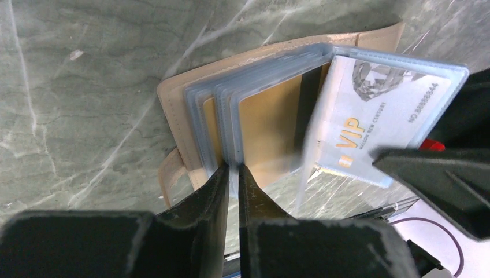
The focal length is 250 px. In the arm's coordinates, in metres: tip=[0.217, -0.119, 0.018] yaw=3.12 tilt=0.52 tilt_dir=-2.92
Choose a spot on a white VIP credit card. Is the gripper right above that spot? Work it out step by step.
White VIP credit card: pixel (383, 98)
Spot straight below the gripper: (223, 153)
Gap right in the image ≈ 0.074 m
Gap up in the image ≈ 0.043 m
Image right, in the arm's axes = (cos(yaw), sin(yaw)) = (cos(3.12), sin(3.12)) = (-1.000, 0.022)
Image up, in the arm's axes = (-sin(yaw), cos(yaw)) = (-0.022, -1.000)
Move = gap right × image right + gap up × image up = 0.074 × (-1.000, 0.022) + 0.043 × (-0.022, -1.000) = (-0.075, -0.041) m
Goal = tip + move = (0.217, -0.119) + (-0.075, -0.041) = (0.142, -0.160) m
Length of the move = √((-0.075)² + (-0.041)²) = 0.085 m
Lined up (within 0.02 m)? 0.085 ≥ 0.02, so no
